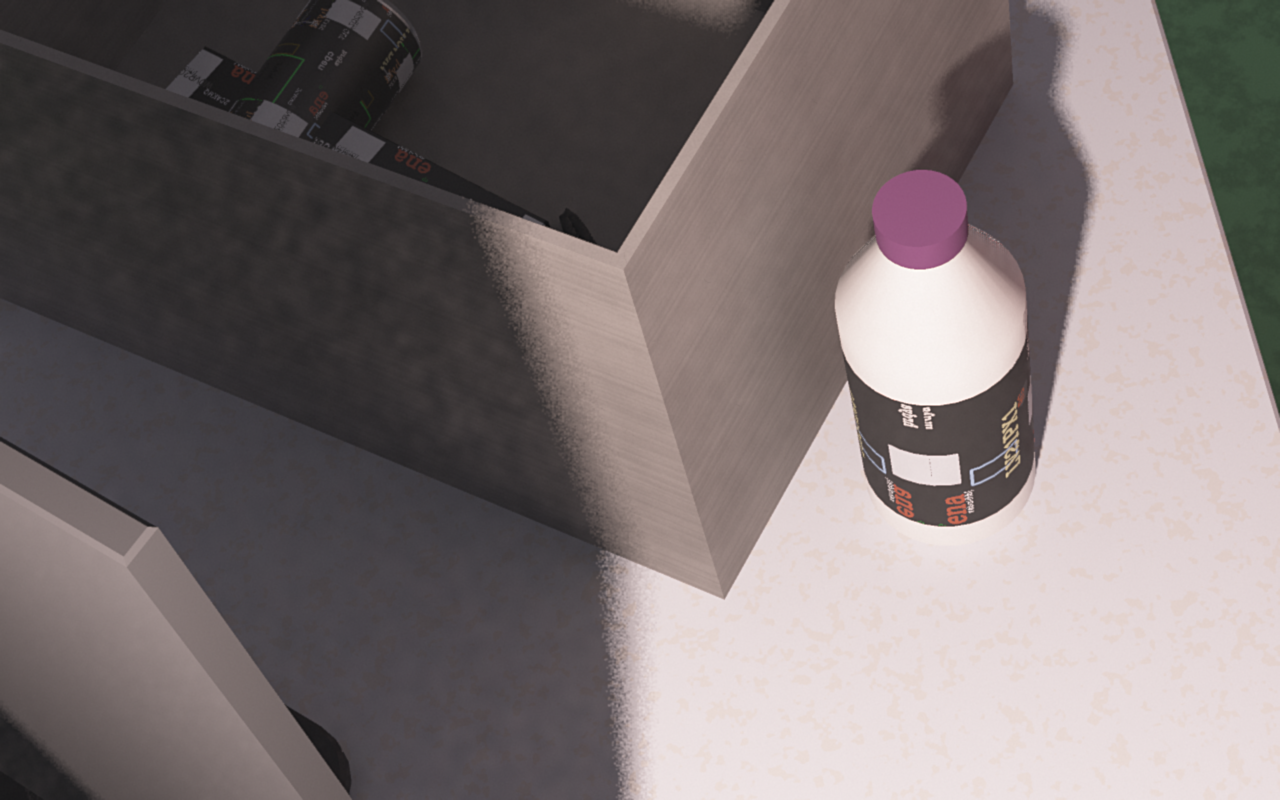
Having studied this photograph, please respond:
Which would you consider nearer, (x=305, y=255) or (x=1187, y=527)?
(x=305, y=255)

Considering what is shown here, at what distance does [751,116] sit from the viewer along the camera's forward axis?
2.490 ft

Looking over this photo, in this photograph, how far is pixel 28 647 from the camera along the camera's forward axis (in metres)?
0.509

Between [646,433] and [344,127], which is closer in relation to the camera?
[646,433]

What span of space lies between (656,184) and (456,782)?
26.9 centimetres

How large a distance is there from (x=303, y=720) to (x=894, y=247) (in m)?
0.293

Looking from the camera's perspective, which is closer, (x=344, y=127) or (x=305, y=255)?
(x=305, y=255)

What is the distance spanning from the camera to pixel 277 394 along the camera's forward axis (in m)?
0.955

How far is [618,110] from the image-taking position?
3.353ft

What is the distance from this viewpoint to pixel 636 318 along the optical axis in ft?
2.411

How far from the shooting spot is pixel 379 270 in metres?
0.802

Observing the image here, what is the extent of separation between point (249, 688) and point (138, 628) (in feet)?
0.077

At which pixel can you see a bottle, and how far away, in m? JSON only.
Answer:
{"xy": [938, 366], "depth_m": 0.790}

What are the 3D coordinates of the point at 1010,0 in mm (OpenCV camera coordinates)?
(157, -169, 1021)

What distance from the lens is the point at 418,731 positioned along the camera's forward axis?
890mm

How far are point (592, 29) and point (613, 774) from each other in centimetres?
34.7

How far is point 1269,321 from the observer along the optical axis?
164.7cm

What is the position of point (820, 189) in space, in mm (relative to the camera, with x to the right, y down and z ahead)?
(63, -73, 837)
